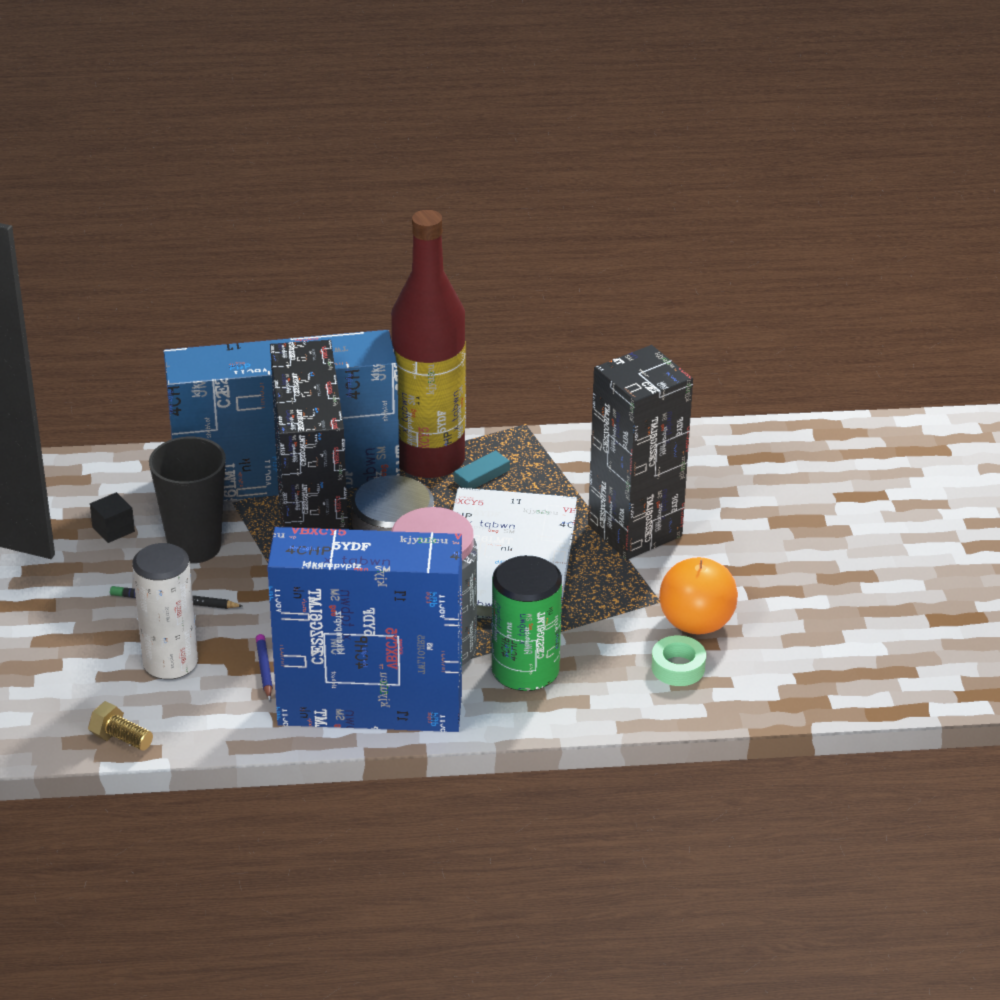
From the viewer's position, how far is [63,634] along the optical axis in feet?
8.24

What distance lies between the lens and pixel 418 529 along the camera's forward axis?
2408 millimetres

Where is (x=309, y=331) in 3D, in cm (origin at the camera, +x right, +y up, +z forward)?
(-30.6, 27.0, 409.6)

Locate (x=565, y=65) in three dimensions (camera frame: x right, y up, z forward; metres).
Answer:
(0.123, 0.814, 4.780)

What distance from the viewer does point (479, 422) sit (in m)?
3.91

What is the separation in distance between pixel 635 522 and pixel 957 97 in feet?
7.75

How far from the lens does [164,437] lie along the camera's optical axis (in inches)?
152.53

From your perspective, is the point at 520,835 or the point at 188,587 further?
the point at 520,835

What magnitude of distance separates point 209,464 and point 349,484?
0.566 ft

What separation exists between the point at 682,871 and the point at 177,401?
99.4 centimetres

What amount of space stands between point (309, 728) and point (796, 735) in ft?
1.51

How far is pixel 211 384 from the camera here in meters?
2.58

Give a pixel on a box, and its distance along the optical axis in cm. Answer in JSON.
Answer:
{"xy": [639, 451], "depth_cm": 252.3}

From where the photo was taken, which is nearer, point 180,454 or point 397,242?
point 180,454

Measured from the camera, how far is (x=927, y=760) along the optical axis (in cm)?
334.5

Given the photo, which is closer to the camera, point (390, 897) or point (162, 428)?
point (390, 897)

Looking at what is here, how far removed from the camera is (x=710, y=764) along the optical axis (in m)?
3.33

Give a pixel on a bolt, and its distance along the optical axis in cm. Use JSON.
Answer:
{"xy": [118, 727], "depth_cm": 237.7}

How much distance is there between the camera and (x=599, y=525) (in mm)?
2628
